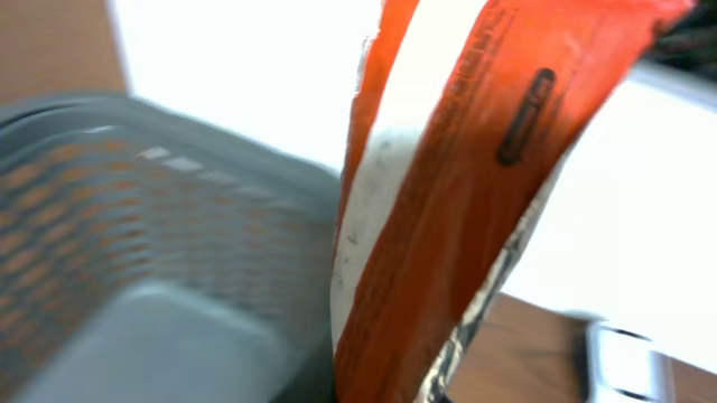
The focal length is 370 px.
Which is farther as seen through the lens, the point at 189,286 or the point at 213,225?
the point at 189,286

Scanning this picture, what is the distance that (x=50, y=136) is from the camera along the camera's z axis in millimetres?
287

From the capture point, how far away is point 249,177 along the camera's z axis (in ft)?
1.021

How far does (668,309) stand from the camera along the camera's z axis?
53.9cm

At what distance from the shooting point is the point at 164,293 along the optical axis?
0.448 m

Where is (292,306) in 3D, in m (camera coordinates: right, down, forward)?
(-0.076, 0.113, 0.398)

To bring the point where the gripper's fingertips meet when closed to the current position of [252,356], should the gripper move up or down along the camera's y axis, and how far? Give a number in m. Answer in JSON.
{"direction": "down", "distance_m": 0.146}

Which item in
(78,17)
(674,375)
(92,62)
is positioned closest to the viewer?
(78,17)

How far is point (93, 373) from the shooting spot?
375 millimetres

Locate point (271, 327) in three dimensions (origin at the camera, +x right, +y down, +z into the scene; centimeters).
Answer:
(-10.9, 15.1, 43.8)

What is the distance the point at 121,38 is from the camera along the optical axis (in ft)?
1.716

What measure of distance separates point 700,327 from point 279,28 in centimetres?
73.8

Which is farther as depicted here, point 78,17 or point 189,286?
point 78,17

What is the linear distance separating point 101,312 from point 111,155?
0.662 ft

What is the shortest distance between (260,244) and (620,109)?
40.3 cm

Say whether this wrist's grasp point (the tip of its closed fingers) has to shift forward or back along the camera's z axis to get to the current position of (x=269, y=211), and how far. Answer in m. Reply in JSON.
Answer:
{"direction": "forward", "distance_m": 0.231}

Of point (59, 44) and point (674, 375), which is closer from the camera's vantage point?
point (59, 44)

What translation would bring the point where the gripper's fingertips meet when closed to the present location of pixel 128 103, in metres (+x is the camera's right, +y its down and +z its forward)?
(-0.194, -0.116, 0.205)

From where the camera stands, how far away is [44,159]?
0.292m

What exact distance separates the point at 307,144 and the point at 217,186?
232mm

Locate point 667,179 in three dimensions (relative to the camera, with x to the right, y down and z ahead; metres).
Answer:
(0.354, -0.027, 0.418)

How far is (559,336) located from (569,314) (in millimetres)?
51

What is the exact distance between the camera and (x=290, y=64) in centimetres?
46.7

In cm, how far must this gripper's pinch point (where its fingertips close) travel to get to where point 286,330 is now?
36.3

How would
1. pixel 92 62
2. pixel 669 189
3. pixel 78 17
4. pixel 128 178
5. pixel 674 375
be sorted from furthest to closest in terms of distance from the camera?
pixel 674 375, pixel 92 62, pixel 78 17, pixel 669 189, pixel 128 178

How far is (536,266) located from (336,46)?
43.4 cm

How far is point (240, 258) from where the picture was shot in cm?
38.8
